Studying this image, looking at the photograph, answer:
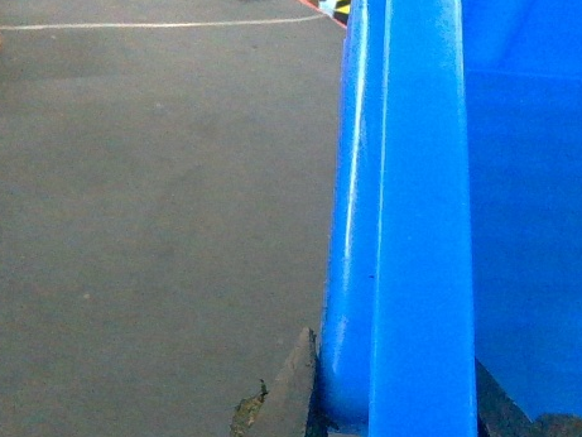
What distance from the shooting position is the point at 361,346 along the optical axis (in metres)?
0.08

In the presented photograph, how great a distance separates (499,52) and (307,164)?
48.6cm

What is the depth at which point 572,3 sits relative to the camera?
23.4cm

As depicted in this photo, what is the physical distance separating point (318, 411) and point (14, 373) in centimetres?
42.6

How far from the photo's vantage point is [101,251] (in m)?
0.57

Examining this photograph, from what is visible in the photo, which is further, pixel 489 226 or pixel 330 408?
pixel 489 226

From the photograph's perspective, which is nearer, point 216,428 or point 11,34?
point 216,428

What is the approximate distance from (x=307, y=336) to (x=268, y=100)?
34.92 inches

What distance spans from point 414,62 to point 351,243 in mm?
35

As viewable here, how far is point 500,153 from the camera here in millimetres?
271

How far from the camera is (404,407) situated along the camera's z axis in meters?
0.07

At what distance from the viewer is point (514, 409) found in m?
0.07

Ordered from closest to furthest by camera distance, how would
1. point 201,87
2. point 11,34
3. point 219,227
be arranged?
point 219,227 → point 201,87 → point 11,34

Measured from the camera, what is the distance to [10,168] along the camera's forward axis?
715 millimetres

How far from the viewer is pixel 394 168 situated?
0.08 m

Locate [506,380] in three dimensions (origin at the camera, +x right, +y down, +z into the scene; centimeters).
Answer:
(9.7, 7.4, 22.2)

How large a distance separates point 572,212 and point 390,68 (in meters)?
0.21

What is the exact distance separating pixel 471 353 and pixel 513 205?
212mm

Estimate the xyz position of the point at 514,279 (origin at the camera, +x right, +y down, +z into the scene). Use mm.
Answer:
(110, 30, 243)

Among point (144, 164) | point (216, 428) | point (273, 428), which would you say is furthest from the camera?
point (144, 164)

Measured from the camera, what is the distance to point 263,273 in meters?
0.55

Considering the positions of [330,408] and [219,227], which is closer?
[330,408]

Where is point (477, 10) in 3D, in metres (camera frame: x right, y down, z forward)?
(0.090, -0.101, 0.242)
